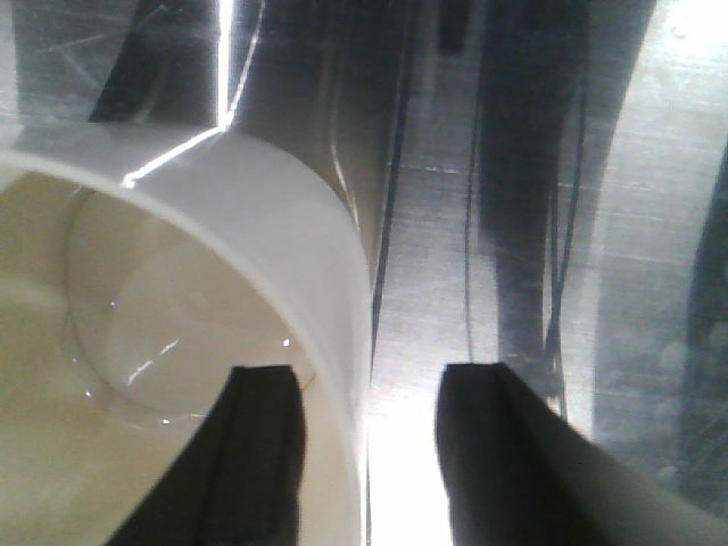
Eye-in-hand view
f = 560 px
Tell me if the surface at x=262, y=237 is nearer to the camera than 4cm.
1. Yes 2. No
2
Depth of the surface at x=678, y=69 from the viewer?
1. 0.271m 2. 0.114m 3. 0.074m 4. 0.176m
4
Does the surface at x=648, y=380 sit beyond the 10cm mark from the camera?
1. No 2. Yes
2
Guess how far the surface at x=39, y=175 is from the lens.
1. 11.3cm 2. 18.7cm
2
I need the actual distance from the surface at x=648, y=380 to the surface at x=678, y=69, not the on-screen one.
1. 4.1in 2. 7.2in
1
